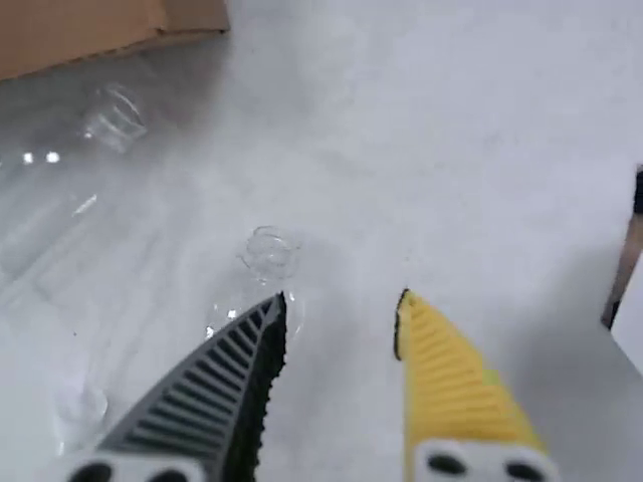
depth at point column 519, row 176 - 16.9 centimeters
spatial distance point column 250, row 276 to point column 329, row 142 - 6.8 centimeters
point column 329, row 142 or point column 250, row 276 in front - point column 329, row 142
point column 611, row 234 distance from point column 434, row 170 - 7.3 centimeters
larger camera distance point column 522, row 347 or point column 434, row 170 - point column 522, row 347
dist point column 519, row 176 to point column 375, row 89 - 6.3 centimeters
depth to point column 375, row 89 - 16.0 centimeters
